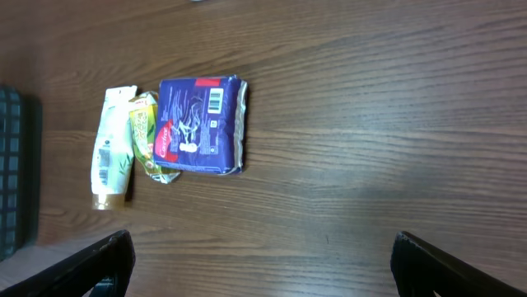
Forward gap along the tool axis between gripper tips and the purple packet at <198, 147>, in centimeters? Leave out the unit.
25

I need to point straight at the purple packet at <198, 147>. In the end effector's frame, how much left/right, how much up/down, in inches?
3 left / 3 down

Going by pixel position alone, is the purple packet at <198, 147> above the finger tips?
yes

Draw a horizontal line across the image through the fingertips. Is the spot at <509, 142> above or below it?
above

